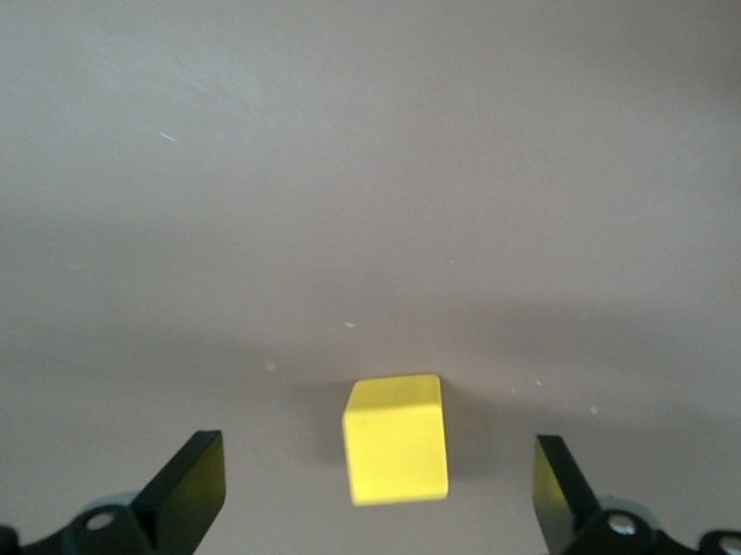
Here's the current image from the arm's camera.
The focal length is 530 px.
Q1. What's the grasp width for the yellow block?
A. 2.0 in B. 1.3 in
A1. A

